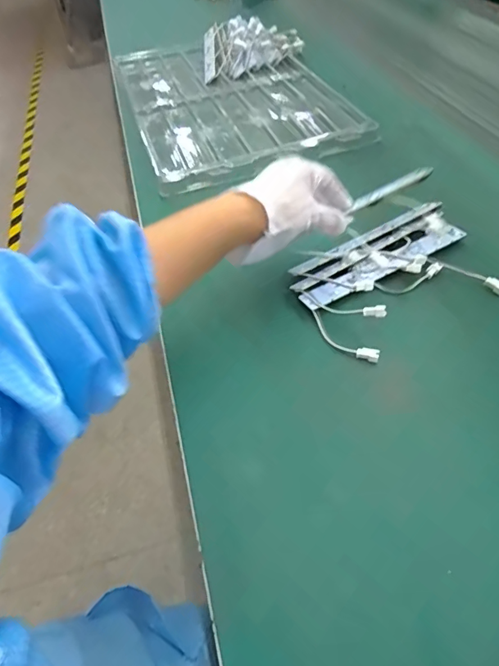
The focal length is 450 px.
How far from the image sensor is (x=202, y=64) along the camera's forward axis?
84.8cm

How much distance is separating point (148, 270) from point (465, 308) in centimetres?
29.5

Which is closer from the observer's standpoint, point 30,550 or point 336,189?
point 336,189

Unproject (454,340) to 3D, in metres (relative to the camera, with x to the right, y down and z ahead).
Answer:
(0.186, 0.007, 0.407)

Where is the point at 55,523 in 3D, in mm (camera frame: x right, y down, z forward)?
(-452, 446, 1049)

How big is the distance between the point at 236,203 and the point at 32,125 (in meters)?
2.539

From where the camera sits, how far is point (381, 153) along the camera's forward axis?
23.84 inches

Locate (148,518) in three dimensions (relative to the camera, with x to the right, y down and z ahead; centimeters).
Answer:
(-23.7, 43.5, 105.6)

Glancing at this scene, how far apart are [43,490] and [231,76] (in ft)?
2.453

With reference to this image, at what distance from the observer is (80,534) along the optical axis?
40.89 inches

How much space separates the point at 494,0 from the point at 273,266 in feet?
3.314

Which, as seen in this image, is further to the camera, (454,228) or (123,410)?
(123,410)

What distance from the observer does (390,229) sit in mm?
488

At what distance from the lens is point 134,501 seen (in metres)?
1.076

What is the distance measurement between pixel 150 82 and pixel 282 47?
256mm

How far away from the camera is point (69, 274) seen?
29.3 centimetres

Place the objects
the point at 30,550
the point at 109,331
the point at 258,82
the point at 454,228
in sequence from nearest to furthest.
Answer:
1. the point at 109,331
2. the point at 454,228
3. the point at 258,82
4. the point at 30,550

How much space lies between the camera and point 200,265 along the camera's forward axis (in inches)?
14.67

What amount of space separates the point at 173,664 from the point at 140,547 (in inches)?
26.20

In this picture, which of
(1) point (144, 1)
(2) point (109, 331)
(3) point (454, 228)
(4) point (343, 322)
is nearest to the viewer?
(2) point (109, 331)

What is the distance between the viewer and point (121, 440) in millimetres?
1137

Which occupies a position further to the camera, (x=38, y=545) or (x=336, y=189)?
(x=38, y=545)

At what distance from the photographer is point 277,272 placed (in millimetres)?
468
